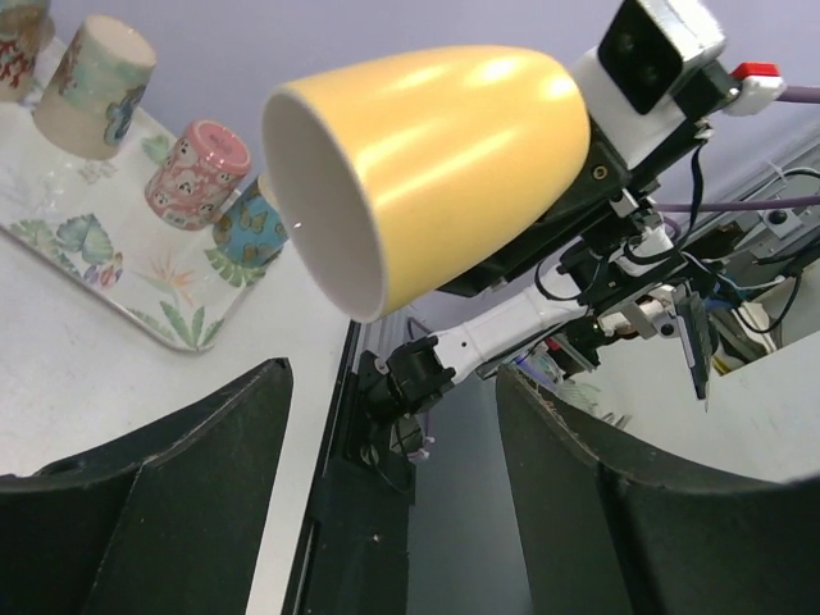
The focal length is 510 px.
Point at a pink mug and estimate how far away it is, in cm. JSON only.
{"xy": [194, 173], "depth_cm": 59.2}
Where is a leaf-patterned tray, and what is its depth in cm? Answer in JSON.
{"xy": [77, 245], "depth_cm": 53.0}
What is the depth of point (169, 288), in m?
0.585
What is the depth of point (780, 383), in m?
2.337
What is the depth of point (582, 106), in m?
0.182
